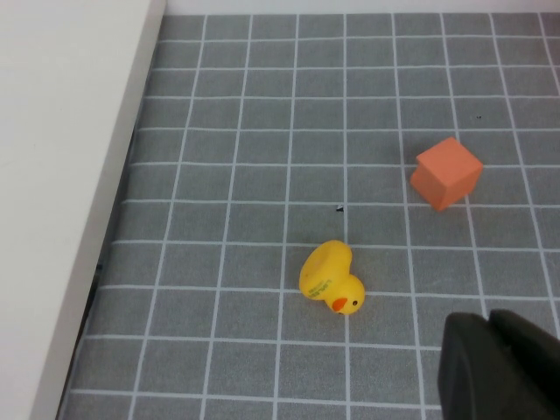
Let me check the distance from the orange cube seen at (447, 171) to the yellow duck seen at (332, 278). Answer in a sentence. The yellow duck seen at (332, 278) lies at a distance from the orange cube seen at (447, 171) of about 129 mm.
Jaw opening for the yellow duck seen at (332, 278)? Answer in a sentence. The yellow duck seen at (332, 278) is approximately 48 mm in width.
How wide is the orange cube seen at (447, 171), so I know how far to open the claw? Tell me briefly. The orange cube seen at (447, 171) measures 51 mm across.
